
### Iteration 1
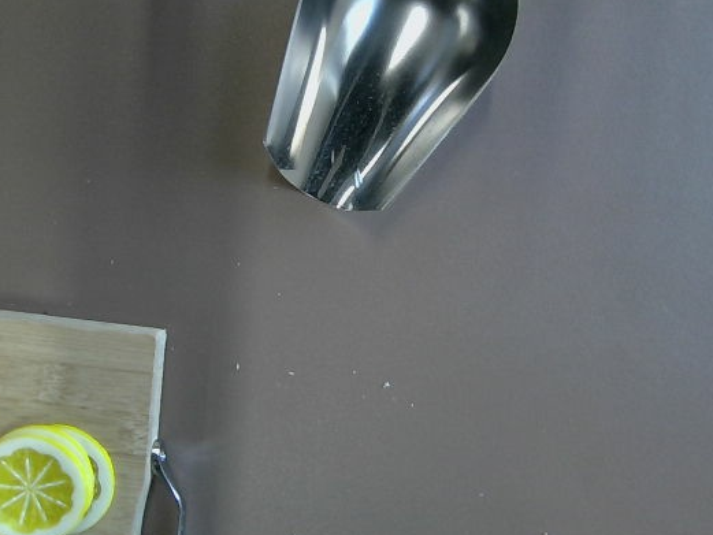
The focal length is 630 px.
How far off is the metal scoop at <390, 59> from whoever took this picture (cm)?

30.4 cm

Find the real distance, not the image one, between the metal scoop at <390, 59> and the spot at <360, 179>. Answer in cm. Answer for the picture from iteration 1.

5.9 cm


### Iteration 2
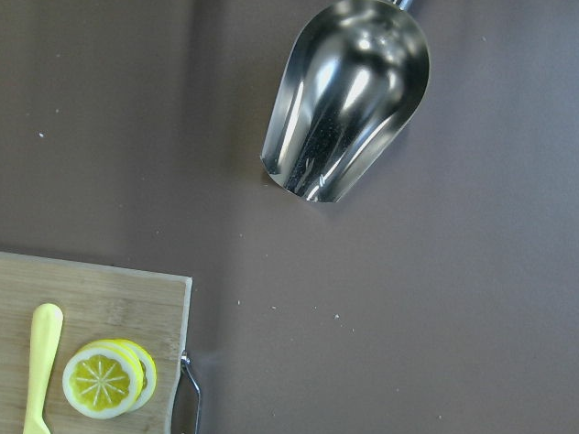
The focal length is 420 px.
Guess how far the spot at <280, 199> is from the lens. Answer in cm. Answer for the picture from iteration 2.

34.0 cm

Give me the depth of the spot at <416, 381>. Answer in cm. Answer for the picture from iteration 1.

34.5 cm

